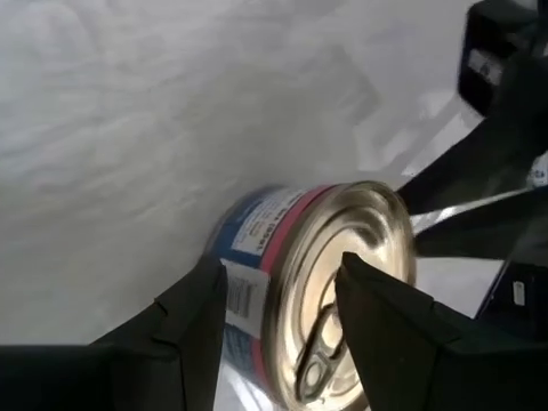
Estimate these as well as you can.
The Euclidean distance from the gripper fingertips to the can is 12 mm.
